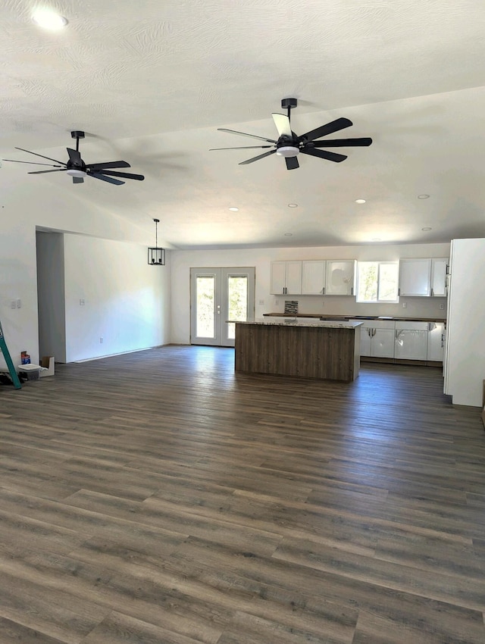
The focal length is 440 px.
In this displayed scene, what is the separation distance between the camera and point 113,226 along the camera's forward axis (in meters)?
9.24

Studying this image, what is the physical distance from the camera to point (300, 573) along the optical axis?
2213 mm

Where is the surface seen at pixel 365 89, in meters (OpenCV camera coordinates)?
(1.15, -2.17, 4.11)

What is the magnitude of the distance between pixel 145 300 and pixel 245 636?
9.49 metres

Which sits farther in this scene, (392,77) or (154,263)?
(154,263)

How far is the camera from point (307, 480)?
3299 mm

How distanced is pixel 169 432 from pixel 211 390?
6.39ft

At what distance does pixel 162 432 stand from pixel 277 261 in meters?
6.60

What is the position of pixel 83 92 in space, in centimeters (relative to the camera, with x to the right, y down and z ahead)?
(-147, -213, 407)

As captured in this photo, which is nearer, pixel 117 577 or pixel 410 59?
pixel 117 577

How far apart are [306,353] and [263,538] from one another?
16.7ft

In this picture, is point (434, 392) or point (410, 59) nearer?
point (410, 59)

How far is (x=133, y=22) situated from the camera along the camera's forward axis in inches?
117

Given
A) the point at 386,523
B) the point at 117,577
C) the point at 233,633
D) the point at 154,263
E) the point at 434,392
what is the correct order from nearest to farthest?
the point at 233,633 → the point at 117,577 → the point at 386,523 → the point at 434,392 → the point at 154,263

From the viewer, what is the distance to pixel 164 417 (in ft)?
16.3

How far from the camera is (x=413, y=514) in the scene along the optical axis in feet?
9.26

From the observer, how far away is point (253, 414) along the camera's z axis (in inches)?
200

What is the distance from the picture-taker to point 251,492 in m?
3.09

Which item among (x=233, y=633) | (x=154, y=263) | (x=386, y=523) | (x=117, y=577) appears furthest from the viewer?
(x=154, y=263)

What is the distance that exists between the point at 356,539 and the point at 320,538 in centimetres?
21

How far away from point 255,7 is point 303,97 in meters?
1.56

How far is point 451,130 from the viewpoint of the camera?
5262mm

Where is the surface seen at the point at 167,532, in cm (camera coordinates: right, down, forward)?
(-44, 123, 256)
